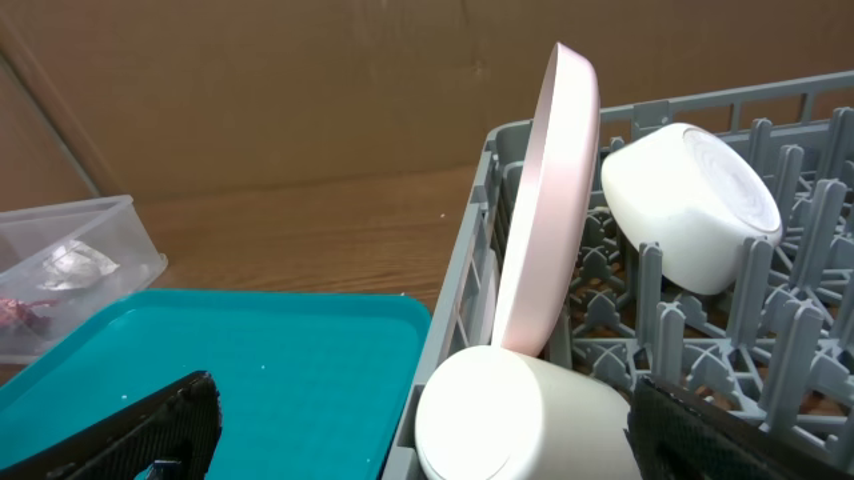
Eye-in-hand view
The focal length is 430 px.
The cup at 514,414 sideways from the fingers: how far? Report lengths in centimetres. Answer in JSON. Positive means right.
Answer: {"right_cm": 3.2}
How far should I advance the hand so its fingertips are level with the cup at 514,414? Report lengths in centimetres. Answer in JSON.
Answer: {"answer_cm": 4.0}
